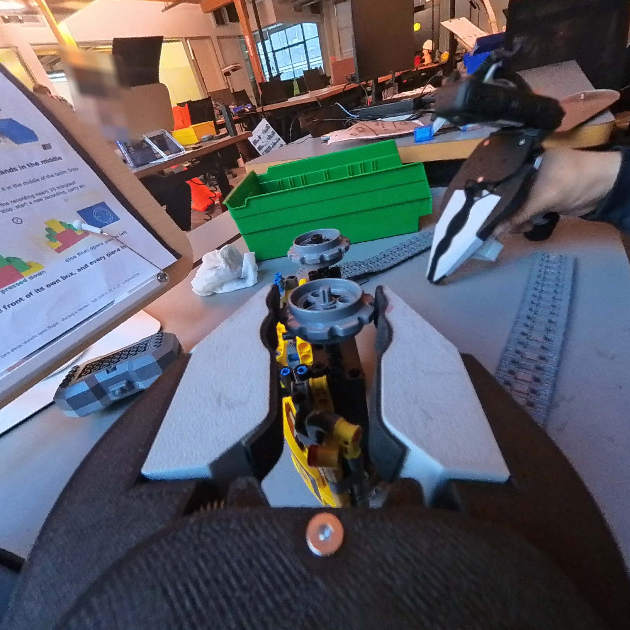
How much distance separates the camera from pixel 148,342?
approx. 319mm
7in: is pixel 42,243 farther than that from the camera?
yes
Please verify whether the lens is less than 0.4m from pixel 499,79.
yes
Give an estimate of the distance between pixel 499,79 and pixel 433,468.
approx. 326mm
